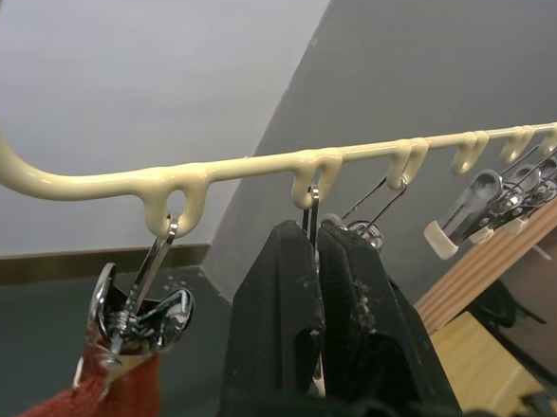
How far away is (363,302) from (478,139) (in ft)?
0.387

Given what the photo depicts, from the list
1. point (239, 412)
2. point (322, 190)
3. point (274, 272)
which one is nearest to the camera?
point (239, 412)

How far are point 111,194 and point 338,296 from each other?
57mm

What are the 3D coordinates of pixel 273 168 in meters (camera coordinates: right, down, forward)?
(-0.001, -0.011, 0.102)

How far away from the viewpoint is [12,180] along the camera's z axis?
79 millimetres

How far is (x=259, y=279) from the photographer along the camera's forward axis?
0.076m

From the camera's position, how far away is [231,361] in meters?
0.063

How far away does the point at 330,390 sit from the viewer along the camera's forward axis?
0.220 ft

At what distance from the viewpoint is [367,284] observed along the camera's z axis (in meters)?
0.072

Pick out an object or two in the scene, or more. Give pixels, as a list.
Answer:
- metal clip (358, 225)

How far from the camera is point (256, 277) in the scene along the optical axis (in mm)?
77

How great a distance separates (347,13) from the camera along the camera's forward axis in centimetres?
83.9

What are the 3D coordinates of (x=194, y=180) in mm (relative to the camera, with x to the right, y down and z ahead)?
(-21, -7, 92)

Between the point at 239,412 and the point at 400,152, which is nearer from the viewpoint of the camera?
the point at 239,412

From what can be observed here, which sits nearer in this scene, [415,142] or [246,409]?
[246,409]

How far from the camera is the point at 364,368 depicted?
0.209 feet

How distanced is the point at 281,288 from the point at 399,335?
0.022 metres
